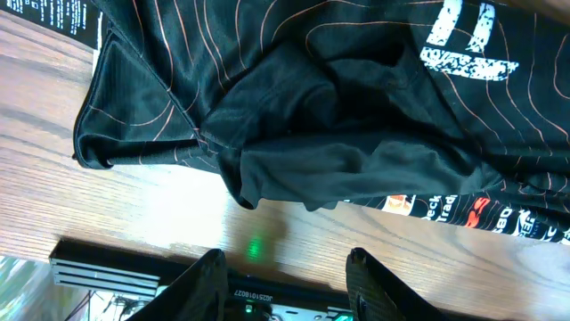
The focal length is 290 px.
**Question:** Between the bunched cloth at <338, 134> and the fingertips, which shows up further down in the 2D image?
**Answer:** The fingertips

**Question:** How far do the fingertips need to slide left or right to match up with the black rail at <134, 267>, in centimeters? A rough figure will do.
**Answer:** Left 16 cm

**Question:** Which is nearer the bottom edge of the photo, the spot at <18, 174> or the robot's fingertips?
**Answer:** The robot's fingertips

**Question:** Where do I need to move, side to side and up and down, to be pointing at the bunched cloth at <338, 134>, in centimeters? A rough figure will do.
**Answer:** Right 3 cm, then up 1 cm

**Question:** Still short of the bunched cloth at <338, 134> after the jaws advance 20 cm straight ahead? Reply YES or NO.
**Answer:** NO

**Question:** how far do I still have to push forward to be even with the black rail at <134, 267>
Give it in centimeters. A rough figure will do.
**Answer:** Roughly 15 cm

